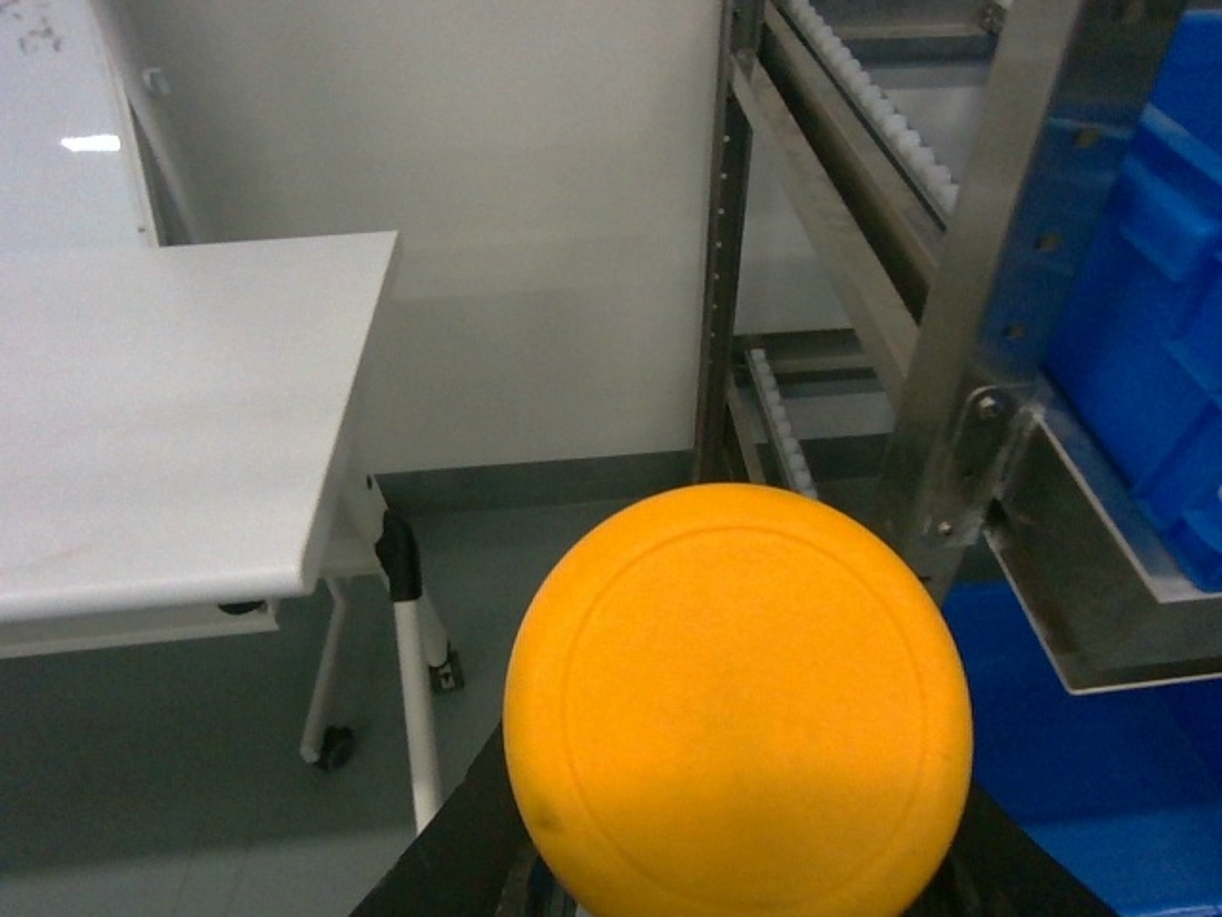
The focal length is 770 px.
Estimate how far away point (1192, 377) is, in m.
0.346
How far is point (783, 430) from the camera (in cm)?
123.3
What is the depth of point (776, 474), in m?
1.219
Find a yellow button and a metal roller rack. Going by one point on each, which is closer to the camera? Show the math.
Yellow button: at (739, 696), depth ~ 6.8 cm
Metal roller rack: at (974, 287), depth ~ 39.8 cm
Compare the depths: 6.8 < 39.8
Closer: yellow button
